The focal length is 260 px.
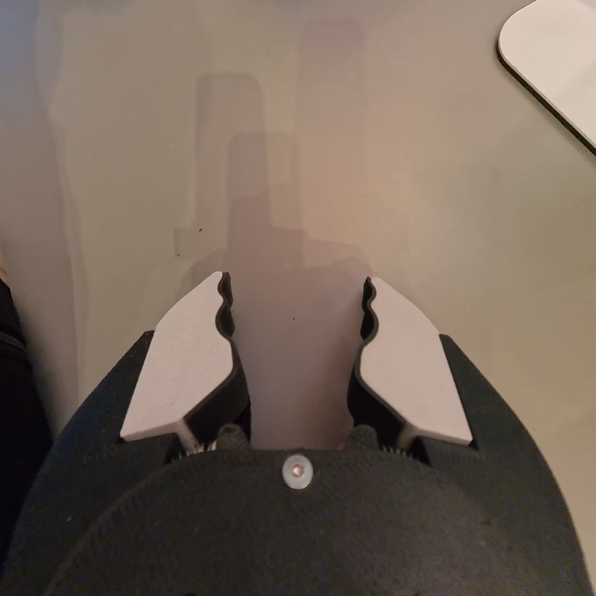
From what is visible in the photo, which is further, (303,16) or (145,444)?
(303,16)

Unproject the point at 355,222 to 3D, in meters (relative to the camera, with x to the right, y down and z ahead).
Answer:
(0.036, -0.047, 0.159)

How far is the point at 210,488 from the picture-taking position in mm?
47

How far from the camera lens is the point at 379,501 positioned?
46mm

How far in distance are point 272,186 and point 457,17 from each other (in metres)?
0.17

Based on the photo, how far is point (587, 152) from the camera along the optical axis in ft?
0.48

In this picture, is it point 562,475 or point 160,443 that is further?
point 562,475

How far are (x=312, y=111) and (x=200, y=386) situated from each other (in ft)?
0.63

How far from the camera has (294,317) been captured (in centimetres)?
15.3

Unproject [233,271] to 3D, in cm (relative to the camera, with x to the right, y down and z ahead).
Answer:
(-4.1, -1.7, 16.4)

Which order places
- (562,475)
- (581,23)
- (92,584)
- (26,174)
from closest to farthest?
(92,584), (562,475), (581,23), (26,174)

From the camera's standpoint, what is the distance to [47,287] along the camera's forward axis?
0.18 metres

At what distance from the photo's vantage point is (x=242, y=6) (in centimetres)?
20.6

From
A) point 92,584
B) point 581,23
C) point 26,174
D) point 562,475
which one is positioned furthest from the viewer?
point 26,174

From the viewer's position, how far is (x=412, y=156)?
0.531 feet

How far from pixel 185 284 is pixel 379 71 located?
0.649 ft

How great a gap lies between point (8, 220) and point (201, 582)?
0.28 metres

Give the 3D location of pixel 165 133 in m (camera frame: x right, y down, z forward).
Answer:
(-0.101, -0.125, 0.192)

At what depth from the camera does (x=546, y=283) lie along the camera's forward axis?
13.8 cm

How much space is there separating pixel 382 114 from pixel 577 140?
0.11 meters

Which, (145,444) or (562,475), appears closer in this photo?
(145,444)

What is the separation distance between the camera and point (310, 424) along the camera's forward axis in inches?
5.53

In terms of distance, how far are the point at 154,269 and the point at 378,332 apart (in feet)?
0.50
